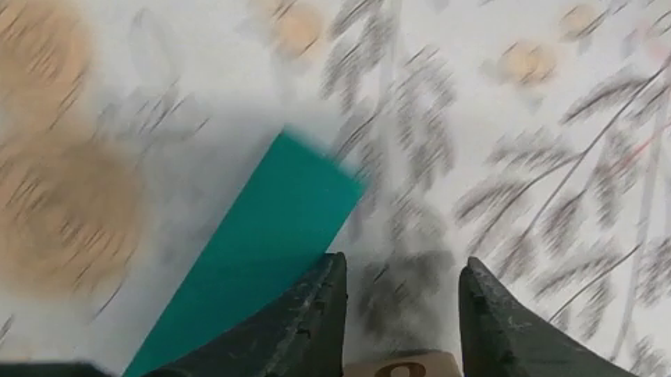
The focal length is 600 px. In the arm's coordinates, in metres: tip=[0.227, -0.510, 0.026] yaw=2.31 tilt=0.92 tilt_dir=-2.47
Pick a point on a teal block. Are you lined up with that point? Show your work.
Teal block: at (286, 217)
Where the gripper would land if lowered straight down: (397, 267)
Gap right in the image ≈ -0.029 m
Gap up in the image ≈ 0.013 m
Image right, in the arm's axes = (cos(yaw), sin(yaw)) = (cos(2.31), sin(2.31)) = (-0.674, 0.739)
Image up, in the arm's axes = (-sin(yaw), cos(yaw)) = (-0.739, -0.674)
Move = gap right * image right + gap up * image up = -0.029 * (-0.674, 0.739) + 0.013 * (-0.739, -0.674) = (0.010, -0.030) m
Goal = tip + move = (0.227, -0.510) + (0.010, -0.030) = (0.237, -0.540) m
Length of the move = sqrt(0.010^2 + (-0.030)^2) = 0.032 m
Lined up (within 0.02 m)? 0.032 >= 0.02, so no
